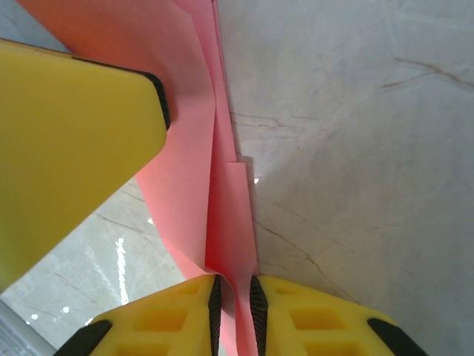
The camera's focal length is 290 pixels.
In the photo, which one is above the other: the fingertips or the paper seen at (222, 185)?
the paper seen at (222, 185)
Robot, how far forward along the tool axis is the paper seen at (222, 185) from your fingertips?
0.005 m
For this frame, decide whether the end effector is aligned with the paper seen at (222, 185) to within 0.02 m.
no
